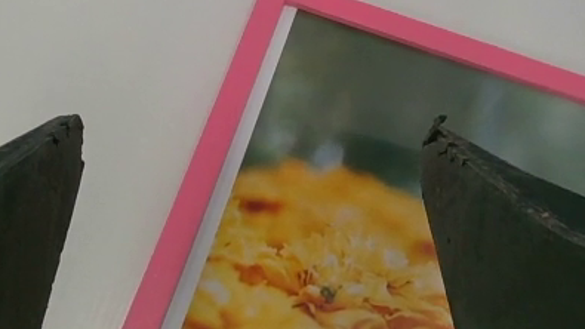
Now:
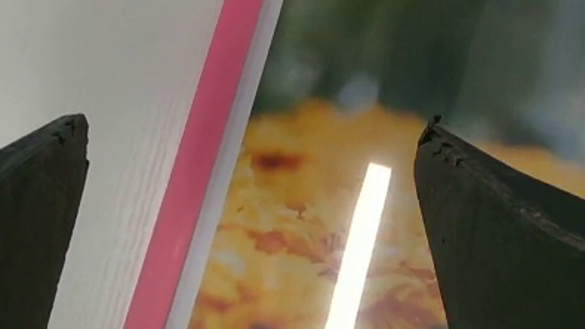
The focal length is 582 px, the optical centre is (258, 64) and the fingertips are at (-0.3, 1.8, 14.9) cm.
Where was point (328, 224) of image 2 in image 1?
[302, 261]
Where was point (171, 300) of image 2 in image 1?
[159, 326]
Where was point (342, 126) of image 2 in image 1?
[315, 181]
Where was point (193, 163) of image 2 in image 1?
[189, 202]
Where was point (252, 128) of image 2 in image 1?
[241, 177]
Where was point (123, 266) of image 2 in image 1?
[119, 291]
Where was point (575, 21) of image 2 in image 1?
[494, 114]
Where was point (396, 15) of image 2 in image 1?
[358, 100]
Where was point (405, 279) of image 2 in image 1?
[367, 314]
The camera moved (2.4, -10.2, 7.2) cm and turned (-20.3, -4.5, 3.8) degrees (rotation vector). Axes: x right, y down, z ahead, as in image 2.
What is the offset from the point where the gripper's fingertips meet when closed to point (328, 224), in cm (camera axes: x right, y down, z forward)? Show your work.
Match in image 1: (302, 261)
Lens distortion: small
Corrected for the turn = (302, 261) rotated by (20.3, 4.5, -3.8) degrees = (351, 44)
Disparity in y = 44 - 224 = -180 px
Pixels from centre = 44 - 64 = -20 px
Depth = (focal length · move down - pixels from centre · move ahead) / disparity = (582 · (-10.2) - (-20) · 7.2) / (-180) = (-5936.4 - (-144)) / (-180) = -5792.4 / (-180) = 32.2 cm
Right of the camera = (x - centre x) · depth / focal length = (328 - 258) · 32.2 / 582 = 3.9 cm
Down from the camera = (y - centre y) · depth / focal length = (224 - 64) · 32.2 / 582 = 8.9 cm
From the fingertips = (right, down, depth) - fingertips = (3.9, 8.9, 32.2) - (-0.3, 1.8, 14.9) = (4.2, 7.1, 17.3) cm
Between the fingers? no
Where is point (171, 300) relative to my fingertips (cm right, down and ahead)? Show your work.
Match in image 1: (159, 326)
Lens distortion: small
Corrected for the turn = (159, 326) rotated by (20.3, 4.5, -3.8) degrees = (222, 107)
Disparity in y = 107 - 300 = -193 px
Pixels from centre = 107 - 64 = 43 px
Depth = (focal length · move down - pixels from centre · move ahead) / disparity = (582 · (-10.2) - 43 · 7.2) / (-193) = (-5936.4 - 309.6) / (-193) = -6246 / (-193) = 32.4 cm
Right of the camera = (x - centre x) · depth / focal length = (171 - 258) · 32.4 / 582 = -4.8 cm
Down from the camera = (y - centre y) · depth / focal length = (300 - 64) · 32.4 / 582 = 13.1 cm
From the fingertips = (right, down, depth) - fingertips = (-4.8, 13.1, 32.4) - (-0.3, 1.8, 14.9) = (-4.5, 11.3, 17.5) cm
Between the fingers? no
